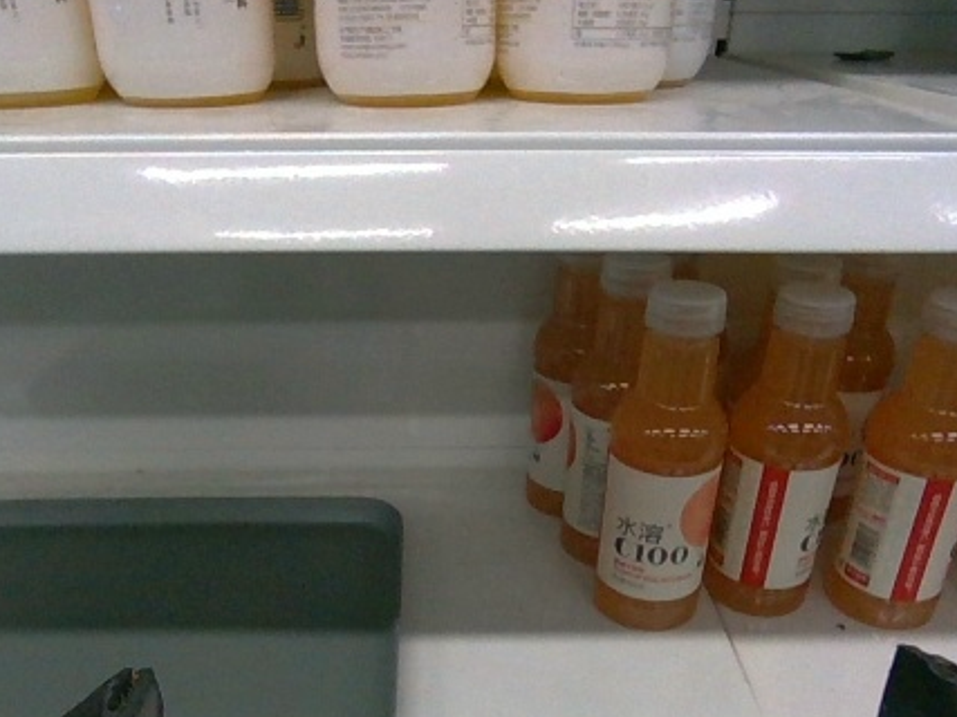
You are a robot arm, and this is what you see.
Along the direction of approach, how far does the tray lie ahead of the tips?

To be level with the tray, the gripper must still advance 27.1 centimetres.

Determine if the tray is positioned left of the end effector.

yes

